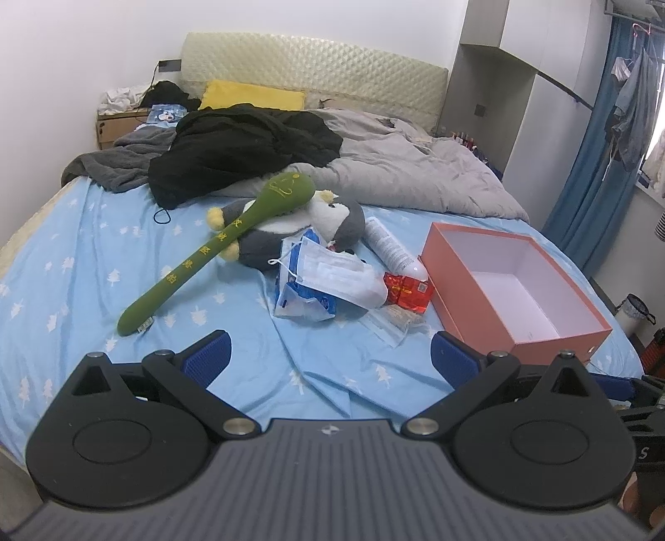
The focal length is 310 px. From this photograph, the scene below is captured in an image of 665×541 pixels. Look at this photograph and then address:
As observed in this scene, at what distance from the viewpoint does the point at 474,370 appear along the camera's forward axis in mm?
95

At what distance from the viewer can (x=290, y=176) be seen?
0.582 m

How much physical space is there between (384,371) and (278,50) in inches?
77.29

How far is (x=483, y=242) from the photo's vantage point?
657 millimetres

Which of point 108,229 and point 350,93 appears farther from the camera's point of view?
point 350,93

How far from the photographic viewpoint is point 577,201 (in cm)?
188.7

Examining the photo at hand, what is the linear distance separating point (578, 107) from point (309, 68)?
200.1 cm

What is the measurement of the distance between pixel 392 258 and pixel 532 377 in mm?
560

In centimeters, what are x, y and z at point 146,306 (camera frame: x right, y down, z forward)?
(-28.0, 6.9, 40.9)

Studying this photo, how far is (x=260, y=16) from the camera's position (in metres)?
1.521

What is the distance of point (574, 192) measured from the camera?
6.282 ft

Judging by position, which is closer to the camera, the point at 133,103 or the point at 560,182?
the point at 133,103

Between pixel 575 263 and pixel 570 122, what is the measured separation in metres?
1.100

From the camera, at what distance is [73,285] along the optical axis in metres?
0.423

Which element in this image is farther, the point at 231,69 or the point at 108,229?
the point at 231,69

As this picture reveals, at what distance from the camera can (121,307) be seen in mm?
424

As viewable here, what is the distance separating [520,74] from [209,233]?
217.4cm

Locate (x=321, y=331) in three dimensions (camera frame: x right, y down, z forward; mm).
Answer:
(-16, 110, 482)

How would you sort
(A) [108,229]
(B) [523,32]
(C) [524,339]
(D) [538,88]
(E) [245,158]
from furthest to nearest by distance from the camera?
(D) [538,88] → (B) [523,32] → (E) [245,158] → (A) [108,229] → (C) [524,339]

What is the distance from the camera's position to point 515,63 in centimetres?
150.7

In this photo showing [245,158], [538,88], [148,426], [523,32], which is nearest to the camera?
[148,426]

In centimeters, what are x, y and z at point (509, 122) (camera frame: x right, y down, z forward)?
(124.3, -97.1, 176.5)

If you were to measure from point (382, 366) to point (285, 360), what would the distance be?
0.142 m
